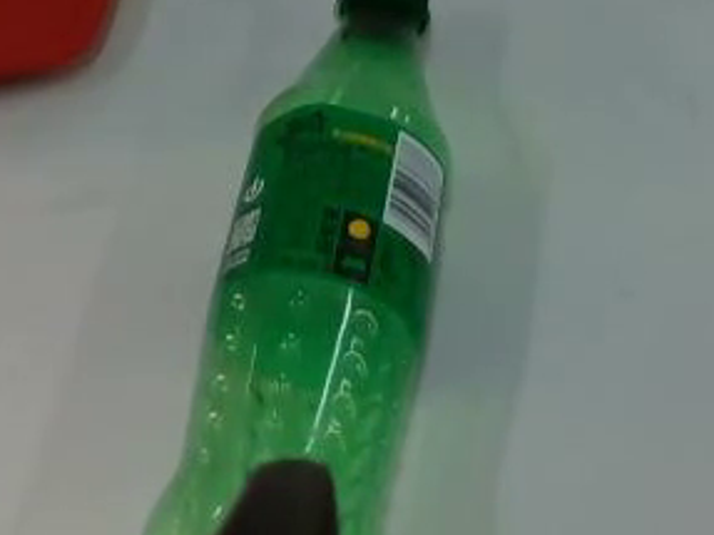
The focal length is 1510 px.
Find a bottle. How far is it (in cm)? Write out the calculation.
Position in the image: (324, 279)
Edges: (219, 279), (423, 336)
Apparent size = √((423 − 219)² + (336 − 279)²) = 212 px
True size ≈ 5.8 cm
Depth = focal length × true size ÷ apparent size = 1510 × 5.8 ÷ 212 = 41.3 cm
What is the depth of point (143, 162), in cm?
50.9
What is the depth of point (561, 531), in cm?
41.7
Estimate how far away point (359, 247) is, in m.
0.410
